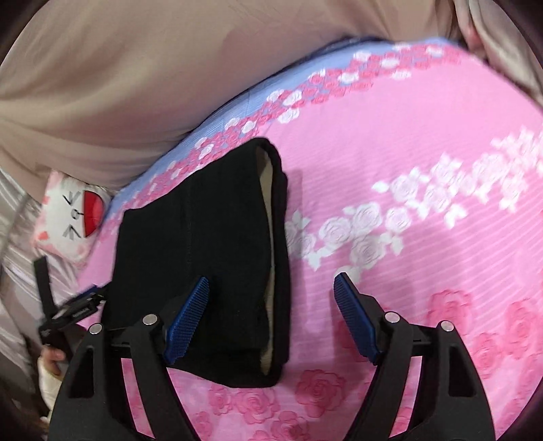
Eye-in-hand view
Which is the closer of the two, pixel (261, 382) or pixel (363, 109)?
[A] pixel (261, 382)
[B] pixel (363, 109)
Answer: A
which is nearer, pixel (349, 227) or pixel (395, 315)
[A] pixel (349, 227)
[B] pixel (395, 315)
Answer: B
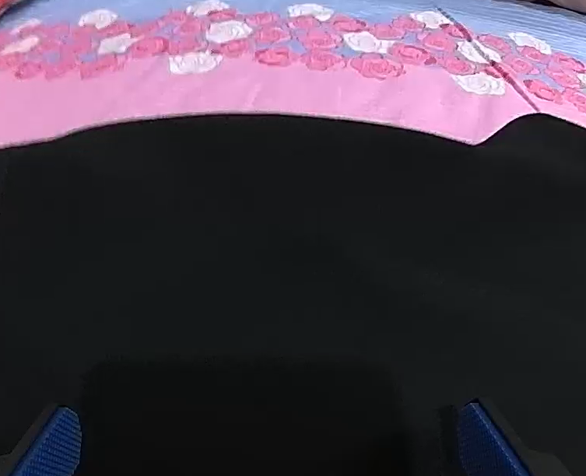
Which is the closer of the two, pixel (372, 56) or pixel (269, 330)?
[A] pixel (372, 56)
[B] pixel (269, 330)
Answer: B
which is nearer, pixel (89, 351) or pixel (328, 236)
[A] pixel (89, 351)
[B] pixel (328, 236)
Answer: A
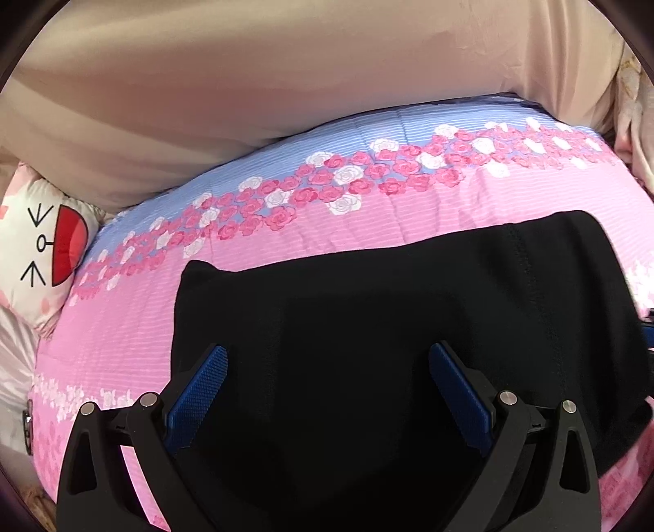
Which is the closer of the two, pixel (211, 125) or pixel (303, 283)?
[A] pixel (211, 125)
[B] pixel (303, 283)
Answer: B
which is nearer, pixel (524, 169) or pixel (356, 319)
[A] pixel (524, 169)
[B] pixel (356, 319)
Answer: B
